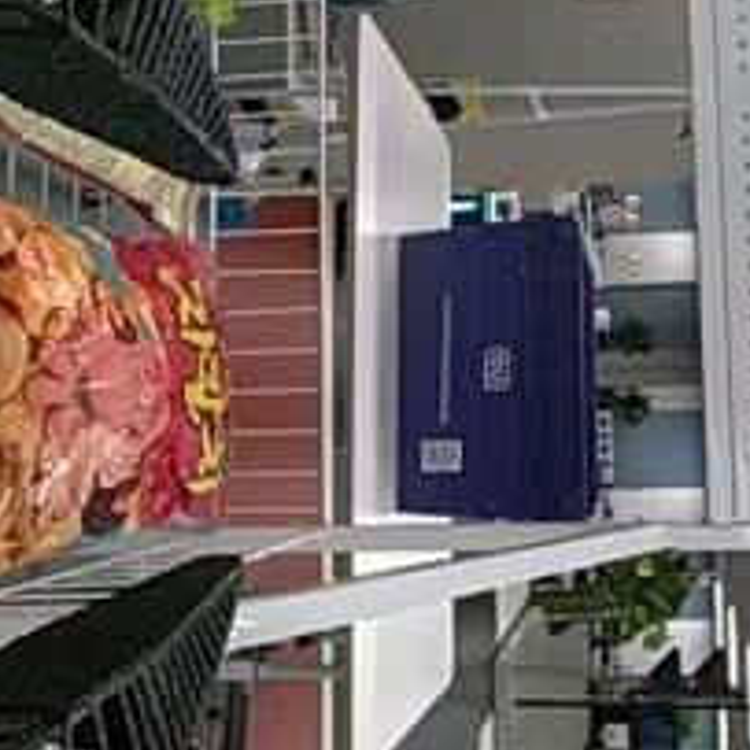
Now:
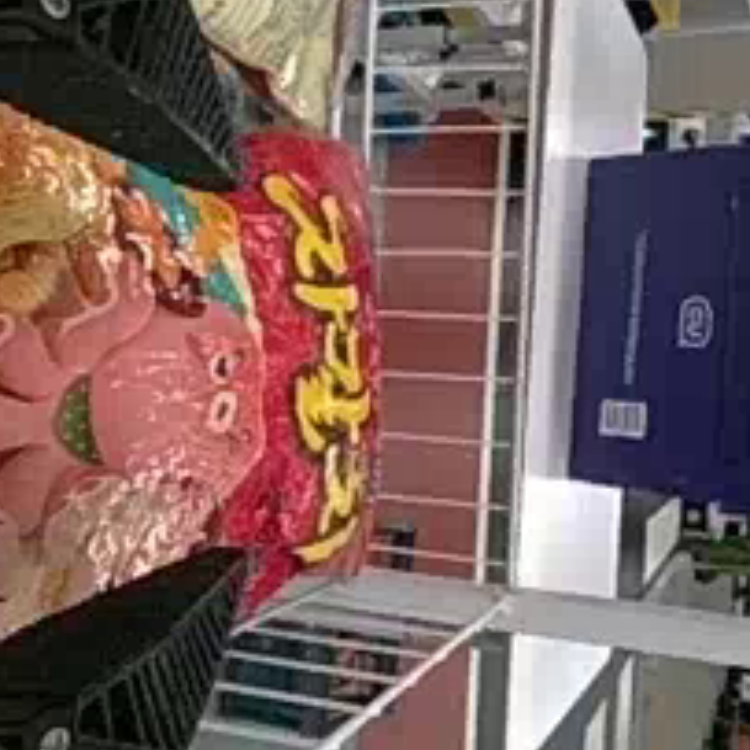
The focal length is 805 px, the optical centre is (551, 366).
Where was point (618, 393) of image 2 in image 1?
[435, 433]
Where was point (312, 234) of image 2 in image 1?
[187, 301]
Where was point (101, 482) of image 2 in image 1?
[92, 425]
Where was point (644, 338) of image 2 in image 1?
[455, 384]
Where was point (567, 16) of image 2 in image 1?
[370, 111]
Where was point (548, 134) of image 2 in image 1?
[360, 217]
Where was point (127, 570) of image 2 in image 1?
[103, 475]
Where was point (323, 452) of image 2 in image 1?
[200, 425]
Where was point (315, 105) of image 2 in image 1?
[179, 219]
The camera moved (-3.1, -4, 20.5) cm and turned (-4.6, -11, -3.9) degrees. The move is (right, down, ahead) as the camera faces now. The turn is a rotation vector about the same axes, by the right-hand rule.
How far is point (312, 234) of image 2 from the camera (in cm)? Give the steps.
In image 1: (187, 301)
Lens distortion: small
Without the rotation = (187, 301) rotated by (4.6, 11, 3.9) degrees = (364, 223)
Disparity in x = 364 - 312 = 52 px
Pixels from centre = 364 - 551 = -187 px
Depth = (focal length × move right - pixels from centre × move ahead) / disparity = (805 × (-3.1) - (-187) × 20.5) / 52 = (-2495.5 - (-3833.5)) / 52 = 1338 / 52 = 25.7 cm
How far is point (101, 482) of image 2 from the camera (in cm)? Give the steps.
In image 1: (92, 425)
Lens distortion: small
Without the rotation = (92, 425) rotated by (4.6, 11, 3.9) degrees = (278, 334)
Disparity in x = 278 - 101 = 177 px
Pixels from centre = 278 - 551 = -273 px
Depth = (focal length × move right - pixels from centre × move ahead) / disparity = (805 × (-3.1) - (-273) × 20.5) / 177 = (-2495.5 - (-5596.5)) / 177 = 3101 / 177 = 17.5 cm
